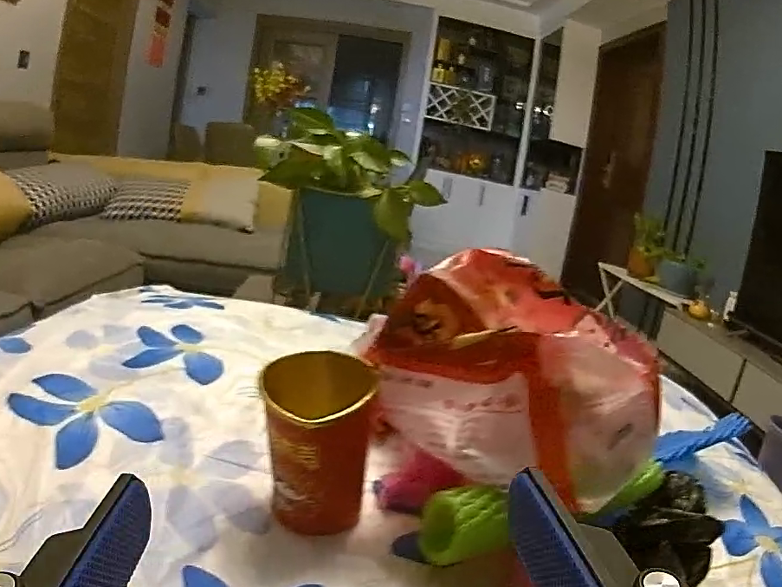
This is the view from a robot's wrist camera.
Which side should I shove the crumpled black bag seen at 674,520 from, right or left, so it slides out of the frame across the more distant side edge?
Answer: right
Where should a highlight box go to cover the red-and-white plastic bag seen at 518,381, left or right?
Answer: right
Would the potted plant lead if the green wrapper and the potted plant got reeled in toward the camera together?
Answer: no
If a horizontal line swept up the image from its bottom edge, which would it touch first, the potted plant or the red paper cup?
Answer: the red paper cup
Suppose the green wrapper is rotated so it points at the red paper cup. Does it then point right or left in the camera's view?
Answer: left
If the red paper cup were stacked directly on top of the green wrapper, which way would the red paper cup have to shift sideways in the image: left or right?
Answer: right
